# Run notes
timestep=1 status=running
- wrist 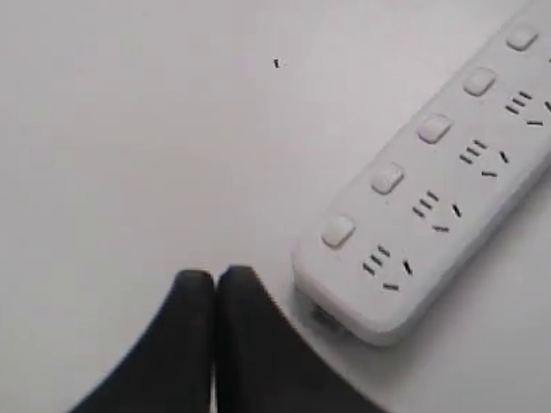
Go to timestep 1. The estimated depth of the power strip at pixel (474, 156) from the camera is 39.9cm.
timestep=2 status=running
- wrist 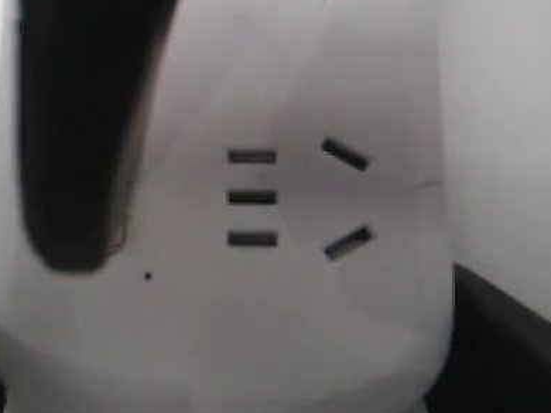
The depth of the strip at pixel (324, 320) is 10.3cm.
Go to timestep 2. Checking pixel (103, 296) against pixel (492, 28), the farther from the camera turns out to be pixel (492, 28).
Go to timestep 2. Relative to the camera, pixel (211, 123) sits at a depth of 10.7cm.
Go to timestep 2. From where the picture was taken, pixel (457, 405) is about 11.3cm away.
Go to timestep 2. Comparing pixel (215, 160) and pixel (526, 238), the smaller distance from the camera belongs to pixel (215, 160).
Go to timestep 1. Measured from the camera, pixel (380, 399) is 37.4cm away.
